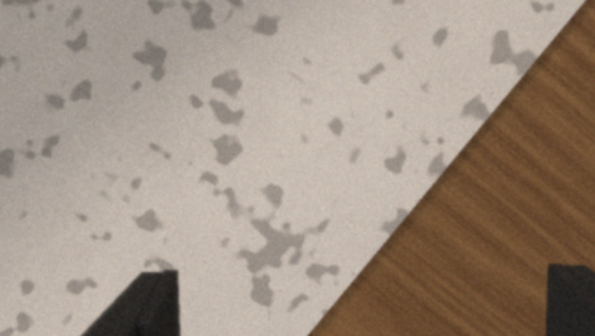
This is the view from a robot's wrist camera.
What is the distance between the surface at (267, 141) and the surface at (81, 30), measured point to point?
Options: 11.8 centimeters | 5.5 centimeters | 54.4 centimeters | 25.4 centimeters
5.5 centimeters
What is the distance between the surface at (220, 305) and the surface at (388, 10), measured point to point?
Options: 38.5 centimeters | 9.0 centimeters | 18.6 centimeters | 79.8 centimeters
9.0 centimeters
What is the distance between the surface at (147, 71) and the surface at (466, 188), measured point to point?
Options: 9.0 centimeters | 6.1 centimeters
9.0 centimeters
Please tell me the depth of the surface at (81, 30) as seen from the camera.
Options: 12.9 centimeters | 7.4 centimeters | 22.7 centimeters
22.7 centimeters
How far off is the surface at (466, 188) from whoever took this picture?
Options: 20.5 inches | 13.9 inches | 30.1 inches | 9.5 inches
9.5 inches
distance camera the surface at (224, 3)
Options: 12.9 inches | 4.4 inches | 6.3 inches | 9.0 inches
9.0 inches
